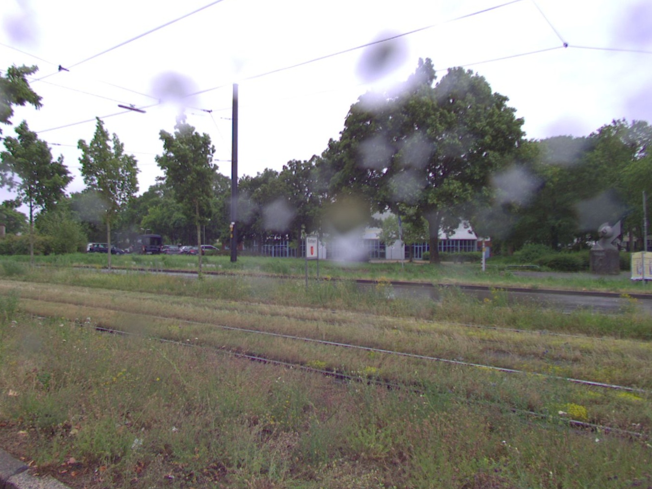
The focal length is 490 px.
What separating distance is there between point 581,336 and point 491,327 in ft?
4.39

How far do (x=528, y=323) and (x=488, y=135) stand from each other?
65.7 feet

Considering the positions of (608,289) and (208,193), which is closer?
(608,289)

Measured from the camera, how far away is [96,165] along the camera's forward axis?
1921cm

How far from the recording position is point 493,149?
30.4 metres

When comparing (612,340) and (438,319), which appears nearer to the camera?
(612,340)

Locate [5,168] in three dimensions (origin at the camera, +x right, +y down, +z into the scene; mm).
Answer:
(-15550, -3594, 21900)

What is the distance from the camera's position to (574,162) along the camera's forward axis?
49547 mm

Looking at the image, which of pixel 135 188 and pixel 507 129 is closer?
pixel 135 188

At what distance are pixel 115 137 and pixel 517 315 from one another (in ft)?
54.5

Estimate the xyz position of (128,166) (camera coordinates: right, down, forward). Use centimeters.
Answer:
(-844, -325, 2000)

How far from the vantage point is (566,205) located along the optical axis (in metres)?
48.9

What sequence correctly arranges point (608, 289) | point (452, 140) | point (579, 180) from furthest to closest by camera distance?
point (579, 180)
point (452, 140)
point (608, 289)

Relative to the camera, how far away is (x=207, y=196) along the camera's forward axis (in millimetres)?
17450

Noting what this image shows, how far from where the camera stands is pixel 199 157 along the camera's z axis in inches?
675

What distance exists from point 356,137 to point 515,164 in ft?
32.4

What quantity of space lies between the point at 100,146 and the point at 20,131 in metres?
6.19

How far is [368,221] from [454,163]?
286 inches

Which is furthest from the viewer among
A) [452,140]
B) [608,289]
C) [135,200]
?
[452,140]

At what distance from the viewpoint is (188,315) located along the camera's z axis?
9.70 metres

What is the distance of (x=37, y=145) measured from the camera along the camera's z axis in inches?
880

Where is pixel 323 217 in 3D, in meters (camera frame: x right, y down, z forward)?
(-0.34, -2.45, 46.69)

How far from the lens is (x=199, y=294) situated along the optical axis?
14.1 m
